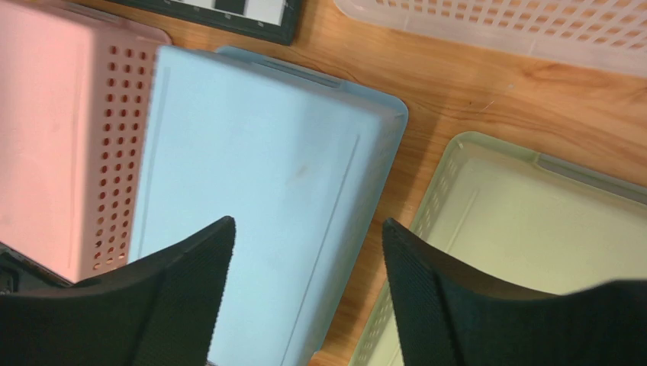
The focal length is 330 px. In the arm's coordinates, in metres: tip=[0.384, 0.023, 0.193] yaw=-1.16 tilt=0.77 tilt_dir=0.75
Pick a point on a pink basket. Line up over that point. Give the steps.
Pink basket: pixel (77, 52)
Spot straight below the gripper: (349, 191)
Gap right in the picture ≈ -0.246 m
Gap up in the picture ≈ 0.108 m
Picture right, in the arm's axes = (cos(yaw), sin(yaw)) = (cos(-1.16), sin(-1.16)) = (0.399, -0.917)
Picture up, in the arm's axes = (-sin(yaw), cos(yaw)) = (0.917, 0.399)
Move = gap right * picture right + gap up * picture up = -0.246 * (0.399, -0.917) + 0.108 * (0.917, 0.399) = (0.001, 0.269) m
Target = tip + move = (0.384, 0.023) + (0.001, 0.269) = (0.385, 0.292) m
Length of the move = sqrt(0.001^2 + 0.269^2) = 0.269 m
Already lined up (within 0.02 m)? 0.269 >= 0.02, so no
